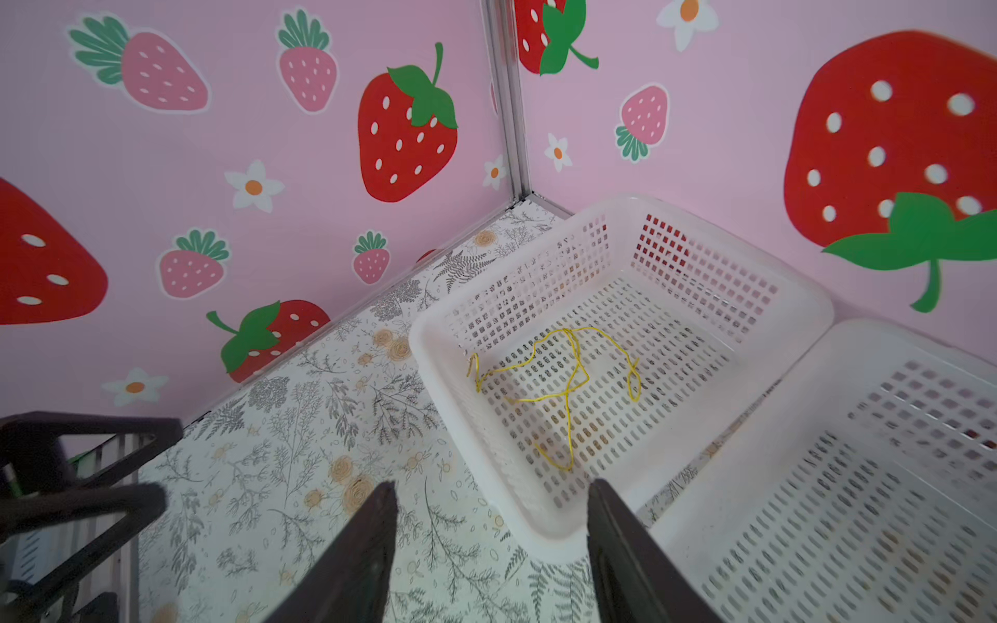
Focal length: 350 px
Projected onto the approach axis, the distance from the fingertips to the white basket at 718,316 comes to 29.7 cm.
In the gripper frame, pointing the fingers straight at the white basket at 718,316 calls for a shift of 27.1 cm right and 11.2 cm down.
